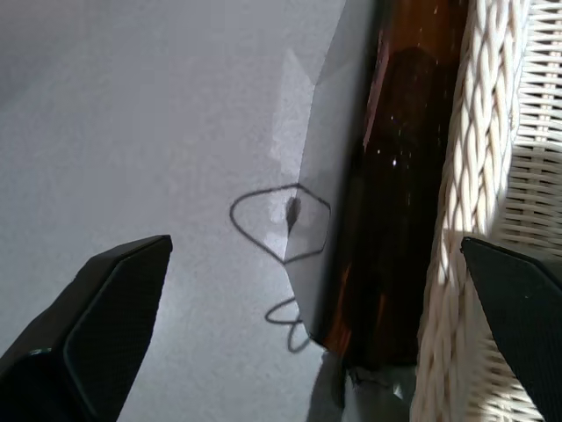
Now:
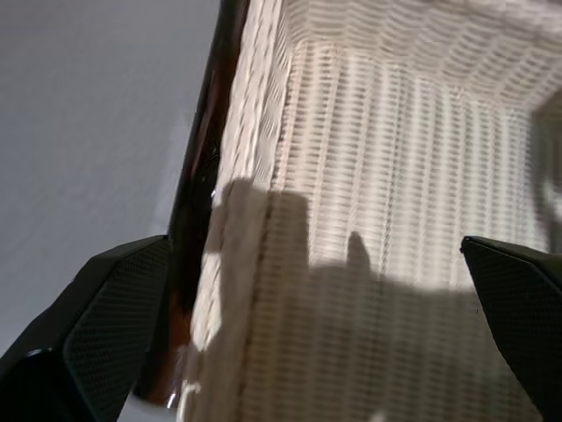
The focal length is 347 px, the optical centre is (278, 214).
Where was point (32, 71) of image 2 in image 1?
[143, 20]
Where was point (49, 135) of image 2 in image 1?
[162, 84]
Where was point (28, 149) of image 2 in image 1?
[145, 100]
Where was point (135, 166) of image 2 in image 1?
[247, 111]
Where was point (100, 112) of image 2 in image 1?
[209, 55]
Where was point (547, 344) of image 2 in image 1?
on the gripper
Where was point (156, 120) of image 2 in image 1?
[266, 58]
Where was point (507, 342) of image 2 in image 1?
on the gripper
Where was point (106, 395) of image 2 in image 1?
on the gripper
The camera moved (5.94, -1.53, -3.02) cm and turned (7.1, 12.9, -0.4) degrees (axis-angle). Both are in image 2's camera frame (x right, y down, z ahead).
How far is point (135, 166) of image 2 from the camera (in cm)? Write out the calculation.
In image 1: (247, 111)
Lens distortion: small
Without the rotation = (247, 111) rotated by (-7.1, -12.9, 0.4) degrees = (168, 152)
Disparity in x = 168 - 135 = 33 px
Pixels from centre = 168 - 278 = -110 px
Depth = (focal length * move right - pixels from centre * move ahead) / disparity = (347 * 5.94 - (-110) * (-3.02)) / 33 = (2061.18 - 332.2) / 33 = 1728.98 / 33 = 52.4 cm
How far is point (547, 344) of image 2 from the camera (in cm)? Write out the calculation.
In image 1: it moves with the camera, so can't triangulate
Estimated depth ≈ 7.0 cm
